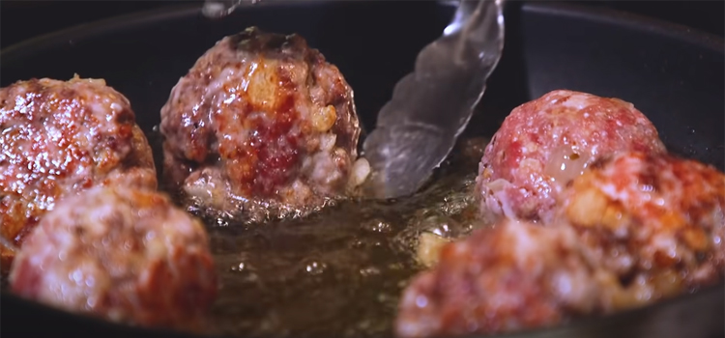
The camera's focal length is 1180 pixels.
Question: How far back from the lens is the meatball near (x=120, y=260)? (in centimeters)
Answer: Approximately 23.9 centimeters.

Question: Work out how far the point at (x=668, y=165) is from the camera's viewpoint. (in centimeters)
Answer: The depth is 27.3 centimeters.

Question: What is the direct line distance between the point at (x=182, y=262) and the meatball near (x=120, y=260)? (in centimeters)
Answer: 1.3 centimeters or so.

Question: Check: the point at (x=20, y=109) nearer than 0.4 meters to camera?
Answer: yes

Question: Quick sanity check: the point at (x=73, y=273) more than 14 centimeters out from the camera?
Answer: yes

